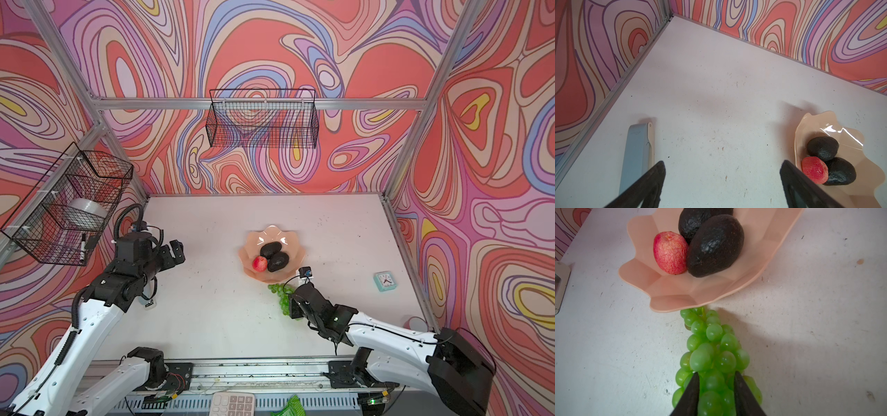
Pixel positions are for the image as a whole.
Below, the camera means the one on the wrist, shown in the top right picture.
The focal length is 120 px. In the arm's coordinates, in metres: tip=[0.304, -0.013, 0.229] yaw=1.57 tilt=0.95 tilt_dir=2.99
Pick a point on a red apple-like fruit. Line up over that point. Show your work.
Red apple-like fruit: at (814, 170)
Going straight down, the gripper lands at: (701, 166)
Offset right in the image ≈ 0.272 m
Offset up in the image ≈ -0.010 m
Image right, in the arm's axes = (cos(yaw), sin(yaw)) = (cos(1.57), sin(1.57)) = (0.001, 1.000)
Image up, in the arm's axes = (-sin(yaw), cos(yaw)) = (-1.000, 0.001)
Move = offset right · image right + offset up · image up = 0.272 · (0.001, 1.000) + (-0.010) · (-1.000, 0.001) = (0.010, 0.272) m
New position = tip + move = (0.304, -0.013) + (0.010, 0.272) = (0.314, 0.259) m
Distance to move = √(0.010² + 0.272²) = 0.272 m
Already lined up (within 0.02 m)? 0.272 ≥ 0.02, so no
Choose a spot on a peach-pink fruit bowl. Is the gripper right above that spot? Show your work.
Peach-pink fruit bowl: at (807, 124)
Going straight down, the gripper lands at: (701, 166)
Offset right in the image ≈ 0.308 m
Offset up in the image ≈ 0.104 m
Image right, in the arm's axes = (cos(yaw), sin(yaw)) = (cos(1.57), sin(1.57)) = (0.001, 1.000)
Image up, in the arm's axes = (-sin(yaw), cos(yaw)) = (-1.000, 0.001)
Move = offset right · image right + offset up · image up = 0.308 · (0.001, 1.000) + 0.104 · (-1.000, 0.001) = (-0.104, 0.308) m
New position = tip + move = (0.304, -0.013) + (-0.104, 0.308) = (0.200, 0.295) m
Distance to move = √((-0.104)² + 0.308²) = 0.325 m
Lined up (within 0.02 m)? 0.325 ≥ 0.02, so no
